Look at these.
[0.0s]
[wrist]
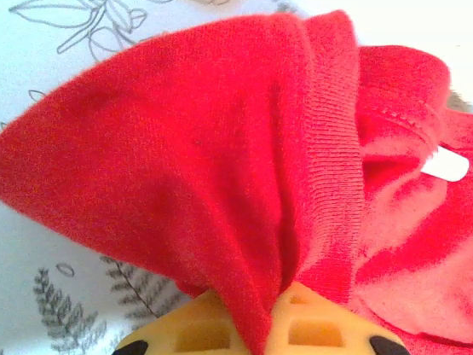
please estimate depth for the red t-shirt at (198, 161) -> 3.1in
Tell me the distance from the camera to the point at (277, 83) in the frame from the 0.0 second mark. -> 3.0in
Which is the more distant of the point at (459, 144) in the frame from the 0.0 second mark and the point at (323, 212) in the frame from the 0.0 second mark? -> the point at (459, 144) in the frame from the 0.0 second mark
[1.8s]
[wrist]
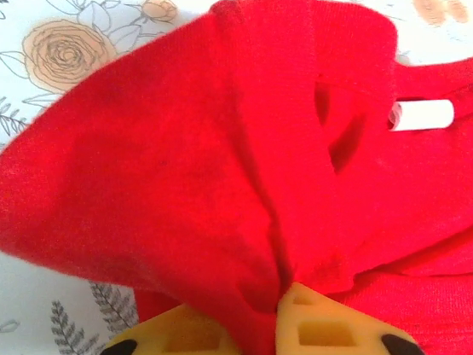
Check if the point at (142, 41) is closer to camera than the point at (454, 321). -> no
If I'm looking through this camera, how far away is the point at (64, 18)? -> 6.6in
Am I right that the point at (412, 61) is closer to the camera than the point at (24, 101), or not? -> no
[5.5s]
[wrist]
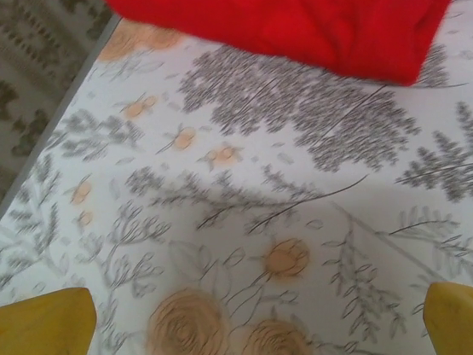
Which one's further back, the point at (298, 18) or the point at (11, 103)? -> the point at (11, 103)
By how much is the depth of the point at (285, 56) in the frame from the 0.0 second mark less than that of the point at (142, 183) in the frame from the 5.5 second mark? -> 4.5in
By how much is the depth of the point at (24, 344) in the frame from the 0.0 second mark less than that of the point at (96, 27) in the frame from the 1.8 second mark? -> 3.2in
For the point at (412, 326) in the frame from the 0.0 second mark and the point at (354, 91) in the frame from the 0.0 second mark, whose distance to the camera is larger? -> the point at (412, 326) in the frame from the 0.0 second mark
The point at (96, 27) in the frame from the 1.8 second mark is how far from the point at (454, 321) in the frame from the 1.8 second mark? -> 8.0in
